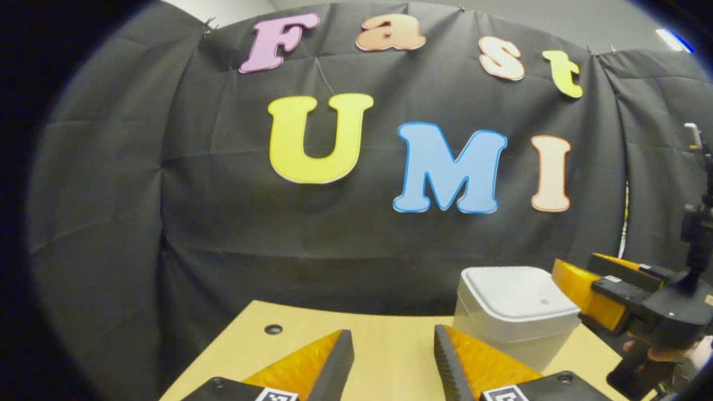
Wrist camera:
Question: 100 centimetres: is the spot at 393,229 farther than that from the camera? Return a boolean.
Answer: False

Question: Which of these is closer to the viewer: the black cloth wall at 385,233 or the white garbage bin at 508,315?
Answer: The white garbage bin

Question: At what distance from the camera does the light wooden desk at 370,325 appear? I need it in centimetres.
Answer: 71.3 centimetres

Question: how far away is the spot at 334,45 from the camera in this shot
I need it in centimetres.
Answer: 75.4 centimetres

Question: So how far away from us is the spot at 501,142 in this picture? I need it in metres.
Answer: 0.701 metres

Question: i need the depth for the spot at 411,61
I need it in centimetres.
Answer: 72.6 centimetres

